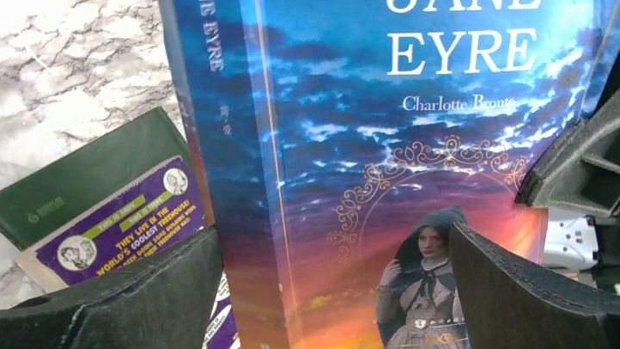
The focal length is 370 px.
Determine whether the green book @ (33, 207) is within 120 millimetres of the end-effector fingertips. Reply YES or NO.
NO
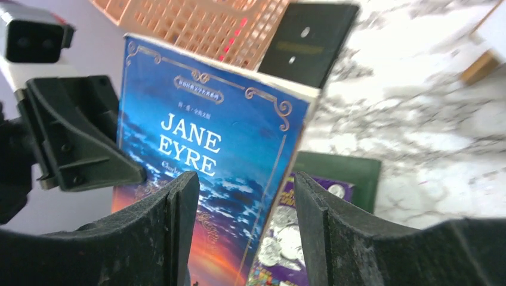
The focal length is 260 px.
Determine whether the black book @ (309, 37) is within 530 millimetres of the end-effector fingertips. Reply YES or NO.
YES
